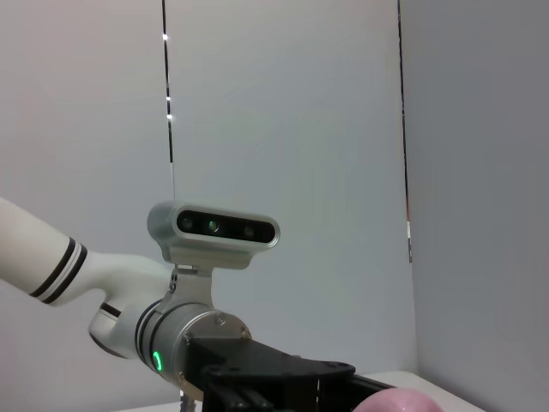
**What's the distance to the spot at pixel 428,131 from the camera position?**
about 83.4 centimeters

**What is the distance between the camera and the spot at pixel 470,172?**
about 73.3 centimeters

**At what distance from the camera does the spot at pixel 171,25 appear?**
about 81.5 centimeters

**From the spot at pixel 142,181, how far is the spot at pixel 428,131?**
about 45.7 centimeters

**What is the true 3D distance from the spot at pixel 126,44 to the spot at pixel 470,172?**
about 54.3 centimeters

